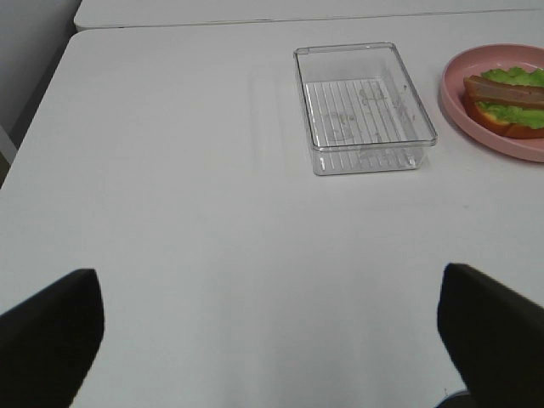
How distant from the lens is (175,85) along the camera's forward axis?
0.583 meters

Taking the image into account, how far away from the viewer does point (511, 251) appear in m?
0.404

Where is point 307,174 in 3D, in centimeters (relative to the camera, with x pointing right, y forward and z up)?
(4.2, 47.3, 1.2)

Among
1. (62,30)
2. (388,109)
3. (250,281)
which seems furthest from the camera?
(62,30)

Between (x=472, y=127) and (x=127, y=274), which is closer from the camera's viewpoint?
(x=127, y=274)

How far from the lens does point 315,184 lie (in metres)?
0.464

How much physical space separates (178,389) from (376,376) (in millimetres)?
155

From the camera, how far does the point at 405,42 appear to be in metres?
0.645

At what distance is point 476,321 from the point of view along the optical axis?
0.103 m

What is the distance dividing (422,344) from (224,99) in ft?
1.230

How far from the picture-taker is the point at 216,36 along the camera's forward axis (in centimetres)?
66.4

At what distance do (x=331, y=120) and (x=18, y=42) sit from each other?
17.69 inches

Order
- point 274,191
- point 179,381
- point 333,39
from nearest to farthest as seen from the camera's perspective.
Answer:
point 179,381
point 274,191
point 333,39

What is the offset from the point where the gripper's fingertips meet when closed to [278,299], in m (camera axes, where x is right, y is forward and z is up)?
(0.007, 0.252, -0.070)

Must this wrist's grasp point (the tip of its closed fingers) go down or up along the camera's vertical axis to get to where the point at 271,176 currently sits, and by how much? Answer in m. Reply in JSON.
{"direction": "up", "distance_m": 0.042}

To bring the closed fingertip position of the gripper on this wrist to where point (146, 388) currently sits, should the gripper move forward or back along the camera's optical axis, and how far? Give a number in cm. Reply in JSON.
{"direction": "forward", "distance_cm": 20.6}

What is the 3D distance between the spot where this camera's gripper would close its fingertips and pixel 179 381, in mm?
252

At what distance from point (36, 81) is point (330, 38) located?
0.448m

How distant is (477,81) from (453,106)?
0.157 feet

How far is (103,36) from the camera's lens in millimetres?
667

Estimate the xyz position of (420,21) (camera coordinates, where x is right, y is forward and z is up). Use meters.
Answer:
(0.243, 0.686, 0.265)

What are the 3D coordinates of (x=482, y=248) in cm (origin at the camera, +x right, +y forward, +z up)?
(20.4, 40.7, -6.1)

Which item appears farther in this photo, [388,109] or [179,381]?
[388,109]

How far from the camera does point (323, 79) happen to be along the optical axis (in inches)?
23.01

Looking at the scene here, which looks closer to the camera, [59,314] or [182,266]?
[59,314]

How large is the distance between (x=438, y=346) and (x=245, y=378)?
0.519ft

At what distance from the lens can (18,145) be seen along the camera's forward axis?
1.942 ft
